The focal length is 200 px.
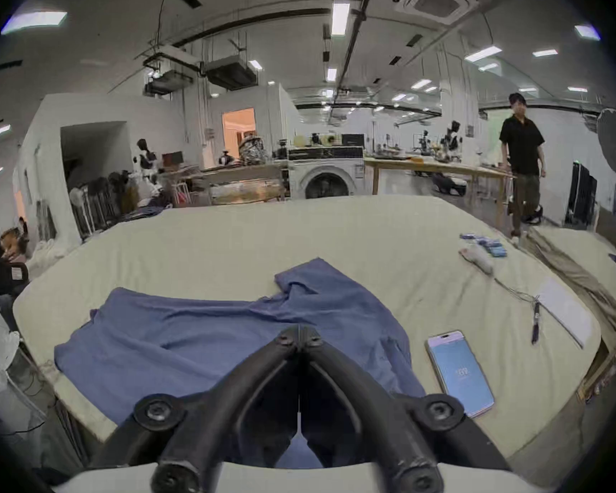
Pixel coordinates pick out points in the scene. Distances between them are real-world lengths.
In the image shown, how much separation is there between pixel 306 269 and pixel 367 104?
9258 millimetres

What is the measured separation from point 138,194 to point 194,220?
15.411ft

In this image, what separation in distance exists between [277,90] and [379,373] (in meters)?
7.033

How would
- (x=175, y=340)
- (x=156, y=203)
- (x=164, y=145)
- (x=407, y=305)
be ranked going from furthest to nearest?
(x=164, y=145)
(x=156, y=203)
(x=407, y=305)
(x=175, y=340)

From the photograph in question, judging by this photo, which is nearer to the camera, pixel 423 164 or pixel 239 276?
pixel 239 276

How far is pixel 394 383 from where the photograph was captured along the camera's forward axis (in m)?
0.212

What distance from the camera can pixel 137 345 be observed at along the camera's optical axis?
25.4 centimetres

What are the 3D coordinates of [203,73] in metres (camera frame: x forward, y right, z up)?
(3.583, -2.730, 4.593)

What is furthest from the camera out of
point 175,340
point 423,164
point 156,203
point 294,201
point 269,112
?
point 269,112

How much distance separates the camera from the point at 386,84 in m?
6.412

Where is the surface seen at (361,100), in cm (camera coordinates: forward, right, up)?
(695.4, 232.9, 613.0)

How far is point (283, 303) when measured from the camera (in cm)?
37.0

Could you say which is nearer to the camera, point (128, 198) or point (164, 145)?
point (128, 198)

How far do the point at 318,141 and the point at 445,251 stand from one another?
619.5cm

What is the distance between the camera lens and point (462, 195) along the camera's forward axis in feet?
11.108

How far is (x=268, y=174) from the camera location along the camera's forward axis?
166.3 cm

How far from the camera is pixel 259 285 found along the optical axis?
1.453 feet

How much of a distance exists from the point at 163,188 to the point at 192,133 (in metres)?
2.915

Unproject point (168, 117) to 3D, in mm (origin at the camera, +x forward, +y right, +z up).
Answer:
(4237, -4118, 3809)

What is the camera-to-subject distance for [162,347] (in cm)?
26.9

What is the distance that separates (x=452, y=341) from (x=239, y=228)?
0.739m

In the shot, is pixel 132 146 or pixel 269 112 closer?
pixel 132 146

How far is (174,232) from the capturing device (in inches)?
29.37
